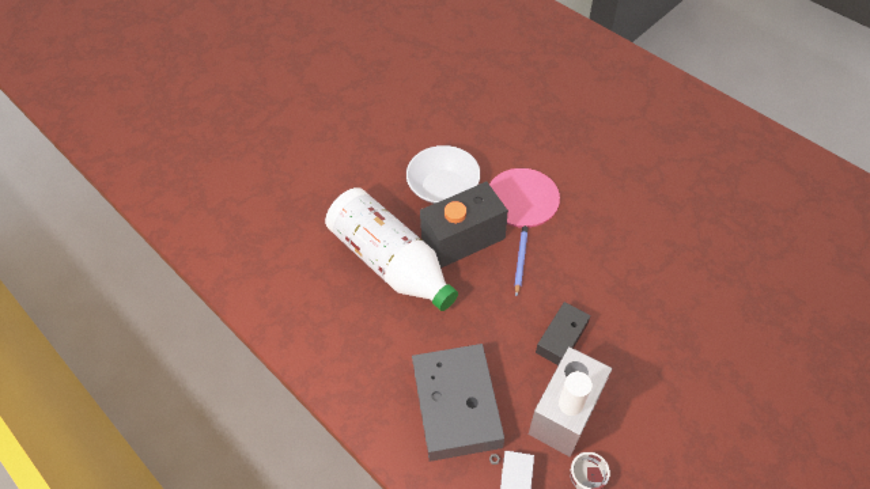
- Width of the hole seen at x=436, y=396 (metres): 0.011
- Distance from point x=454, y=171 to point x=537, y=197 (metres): 0.119
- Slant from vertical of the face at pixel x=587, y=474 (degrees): 90
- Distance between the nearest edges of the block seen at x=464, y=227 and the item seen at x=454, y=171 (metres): 0.011
